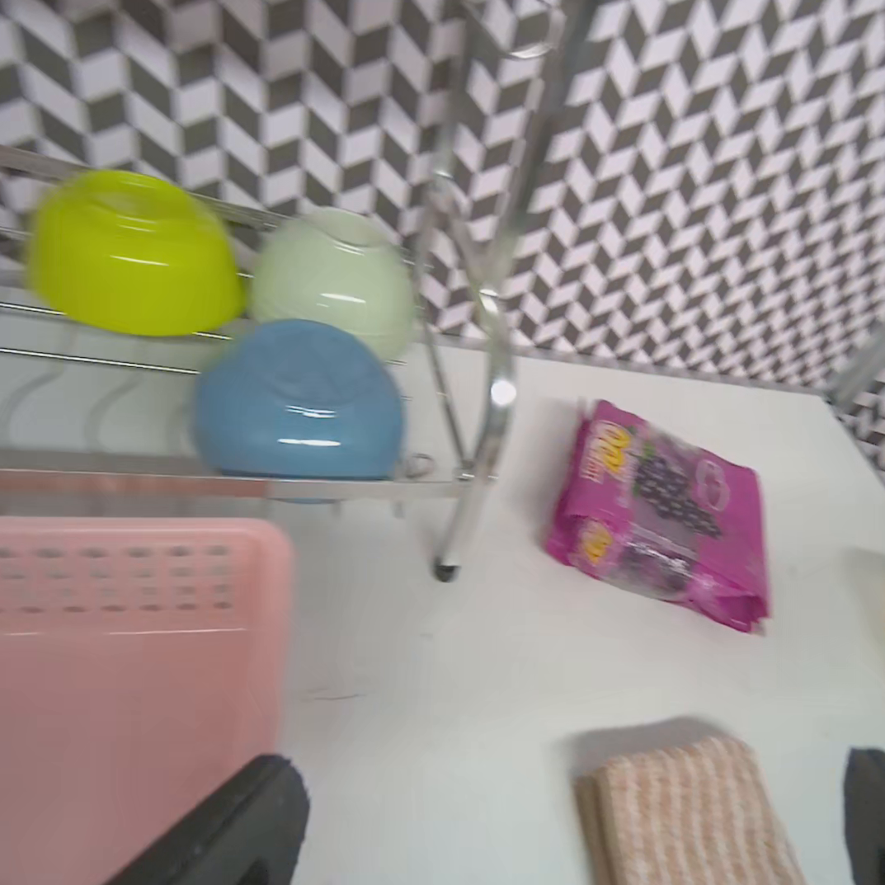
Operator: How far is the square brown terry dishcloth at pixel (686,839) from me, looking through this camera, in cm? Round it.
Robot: Estimated at 31 centimetres.
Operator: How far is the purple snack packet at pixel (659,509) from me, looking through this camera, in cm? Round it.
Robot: Estimated at 40 centimetres.
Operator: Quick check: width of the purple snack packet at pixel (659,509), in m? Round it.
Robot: Probably around 0.16 metres.
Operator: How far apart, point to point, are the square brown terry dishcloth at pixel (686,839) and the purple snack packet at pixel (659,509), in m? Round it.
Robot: About 0.19 metres, straight-line.
